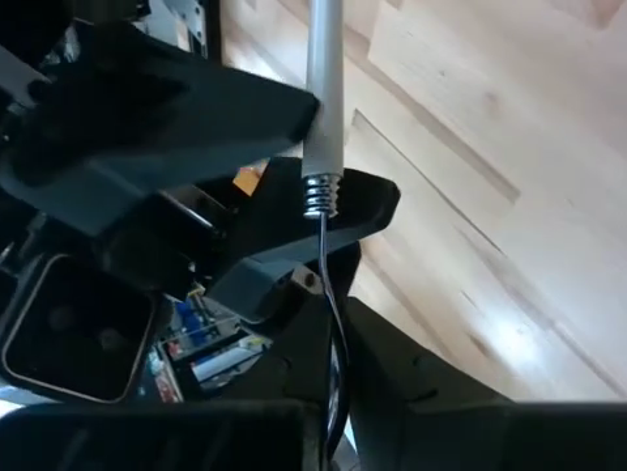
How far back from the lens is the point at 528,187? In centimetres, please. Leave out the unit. 24.6
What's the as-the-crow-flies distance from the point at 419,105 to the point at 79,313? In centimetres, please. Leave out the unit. 24.7
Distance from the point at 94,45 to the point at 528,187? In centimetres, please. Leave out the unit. 22.7
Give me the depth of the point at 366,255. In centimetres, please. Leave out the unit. 42.4
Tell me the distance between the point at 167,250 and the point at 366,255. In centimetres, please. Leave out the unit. 29.0
